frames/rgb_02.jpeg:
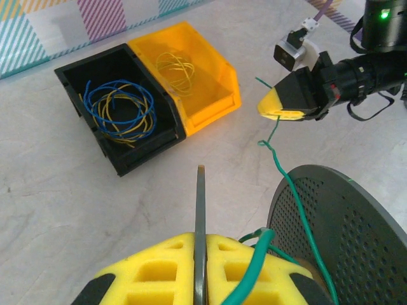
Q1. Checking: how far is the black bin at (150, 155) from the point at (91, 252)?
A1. 6.1 in

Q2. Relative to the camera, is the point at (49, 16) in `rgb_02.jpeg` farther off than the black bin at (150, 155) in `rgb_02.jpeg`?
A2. Yes

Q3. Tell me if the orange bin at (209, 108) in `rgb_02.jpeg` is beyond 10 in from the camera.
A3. Yes

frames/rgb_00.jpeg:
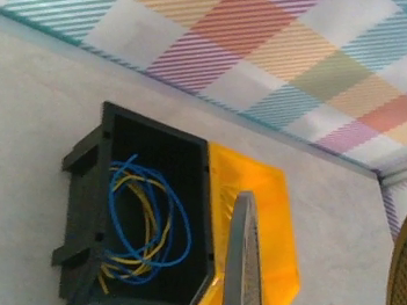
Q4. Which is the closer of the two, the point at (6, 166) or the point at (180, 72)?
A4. The point at (6, 166)

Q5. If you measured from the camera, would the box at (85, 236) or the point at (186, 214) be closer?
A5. The box at (85, 236)

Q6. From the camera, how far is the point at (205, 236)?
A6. 16.5 in

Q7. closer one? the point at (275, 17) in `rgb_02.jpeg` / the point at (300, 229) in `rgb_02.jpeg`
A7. The point at (300, 229) in `rgb_02.jpeg`

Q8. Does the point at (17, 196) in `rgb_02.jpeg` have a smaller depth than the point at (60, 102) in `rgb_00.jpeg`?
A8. Yes

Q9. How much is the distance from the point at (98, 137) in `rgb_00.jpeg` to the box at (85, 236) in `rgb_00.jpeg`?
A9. 3.4 in

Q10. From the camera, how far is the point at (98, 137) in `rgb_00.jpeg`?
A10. 15.4 in

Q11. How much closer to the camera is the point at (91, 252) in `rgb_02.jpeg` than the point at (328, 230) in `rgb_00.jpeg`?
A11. 14.5 in

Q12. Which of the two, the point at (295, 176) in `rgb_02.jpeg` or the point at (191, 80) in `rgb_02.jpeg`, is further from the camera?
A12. The point at (191, 80) in `rgb_02.jpeg`

